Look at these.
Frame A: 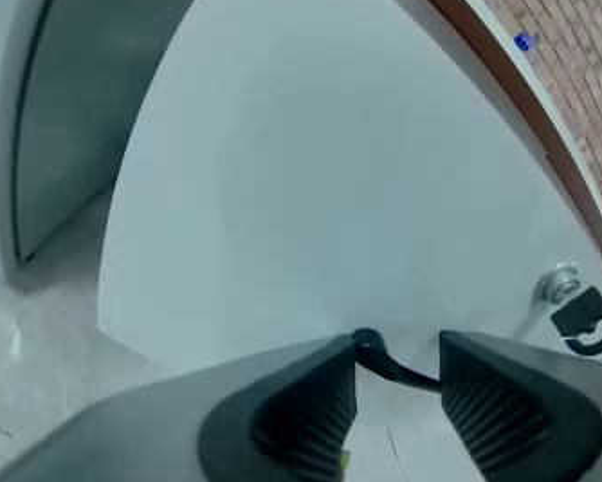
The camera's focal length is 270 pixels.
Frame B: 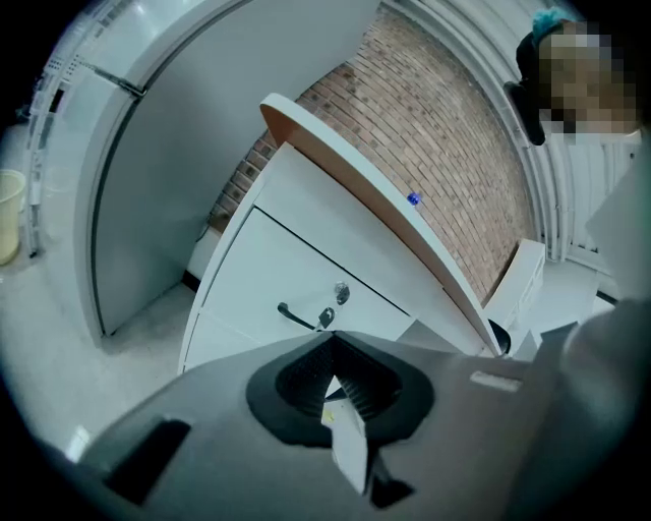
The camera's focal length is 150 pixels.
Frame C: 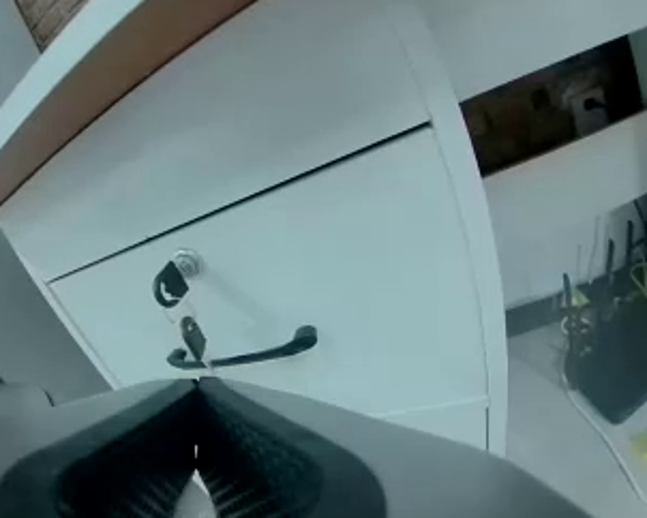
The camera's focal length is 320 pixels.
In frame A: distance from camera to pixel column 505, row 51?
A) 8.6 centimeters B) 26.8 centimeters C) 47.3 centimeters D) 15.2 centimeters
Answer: D
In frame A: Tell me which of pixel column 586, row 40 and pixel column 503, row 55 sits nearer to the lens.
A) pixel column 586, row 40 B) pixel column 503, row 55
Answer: B
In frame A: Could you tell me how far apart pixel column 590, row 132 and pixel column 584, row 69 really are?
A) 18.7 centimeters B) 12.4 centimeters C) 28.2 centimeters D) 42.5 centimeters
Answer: C
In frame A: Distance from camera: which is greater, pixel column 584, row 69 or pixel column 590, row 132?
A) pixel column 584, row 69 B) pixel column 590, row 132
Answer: B
